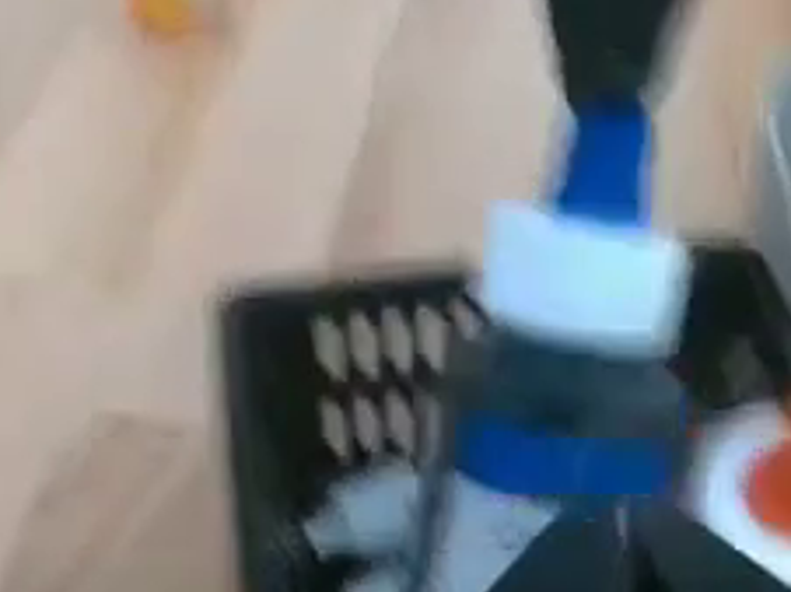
Operator: To make the white cap at x=582, y=281 bump the orange-tipped bottle at x=785, y=485 by a sideways shove, should the shove go rightward or leftward, as the camera sees it?
Robot: rightward
Operator: If an object at the centre and the orange-tipped bottle at x=785, y=485 were listed from left to right, would the orange-tipped bottle at x=785, y=485 be listed before or after the centre object?
Robot: after
